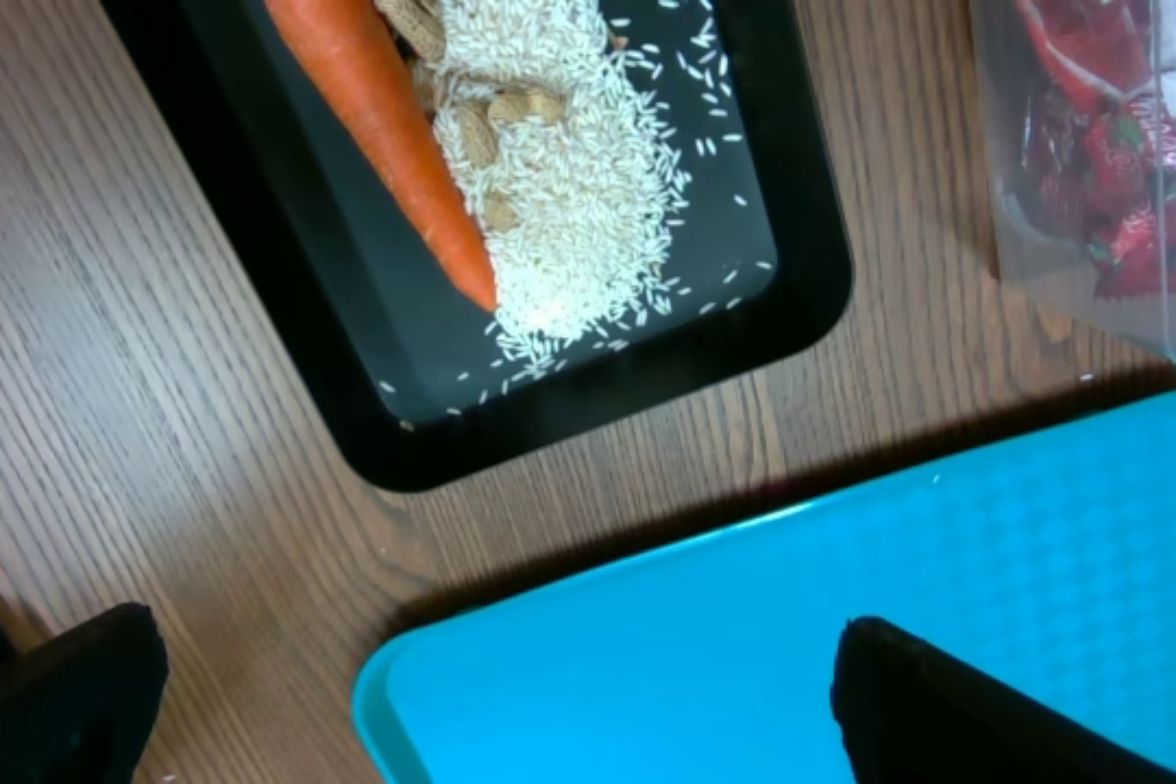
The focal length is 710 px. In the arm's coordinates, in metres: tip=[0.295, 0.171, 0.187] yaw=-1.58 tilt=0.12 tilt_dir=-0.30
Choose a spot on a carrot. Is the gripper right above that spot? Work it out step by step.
Carrot: at (336, 35)
Going straight down, the gripper lands at: (484, 313)
Gap right in the image ≈ -0.046 m
Gap up in the image ≈ 0.094 m
Image right, in the arm's axes = (cos(yaw), sin(yaw)) = (cos(-1.58), sin(-1.58)) = (-0.009, -1.000)
Image up, in the arm's axes = (-sin(yaw), cos(yaw)) = (1.000, -0.009)
Move = gap right * image right + gap up * image up = -0.046 * (-0.009, -1.000) + 0.094 * (1.000, -0.009) = (0.094, 0.045) m
Target = tip + move = (0.295, 0.171) + (0.094, 0.045) = (0.389, 0.216) m
Distance to move = sqrt(0.094^2 + 0.045^2) = 0.104 m
Lined up (within 0.02 m)? 0.104 >= 0.02, so no
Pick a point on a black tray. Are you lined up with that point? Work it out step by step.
Black tray: at (264, 142)
Going straight down, the gripper lands at: (484, 313)
Gap right in the image ≈ -0.080 m
Gap up in the image ≈ 0.062 m
Image right, in the arm's axes = (cos(yaw), sin(yaw)) = (cos(-1.58), sin(-1.58)) = (-0.009, -1.000)
Image up, in the arm's axes = (-sin(yaw), cos(yaw)) = (1.000, -0.009)
Move = gap right * image right + gap up * image up = -0.080 * (-0.009, -1.000) + 0.062 * (1.000, -0.009) = (0.063, 0.079) m
Target = tip + move = (0.295, 0.171) + (0.063, 0.079) = (0.358, 0.250) m
Distance to move = sqrt(0.063^2 + 0.079^2) = 0.101 m
Lined up (within 0.02 m)? 0.101 >= 0.02, so no
